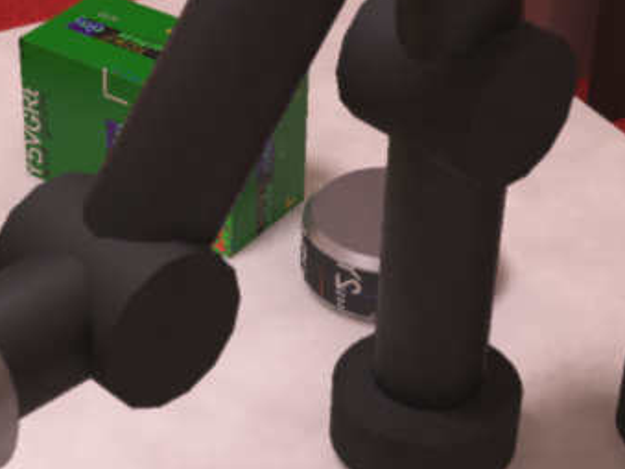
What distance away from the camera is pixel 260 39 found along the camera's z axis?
593 millimetres

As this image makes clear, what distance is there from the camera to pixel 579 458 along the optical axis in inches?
30.50

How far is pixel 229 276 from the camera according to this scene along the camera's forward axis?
2.056 ft

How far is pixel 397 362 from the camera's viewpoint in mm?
735

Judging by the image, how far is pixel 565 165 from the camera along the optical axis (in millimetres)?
962

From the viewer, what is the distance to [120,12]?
0.92m

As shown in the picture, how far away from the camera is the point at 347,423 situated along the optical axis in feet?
2.45
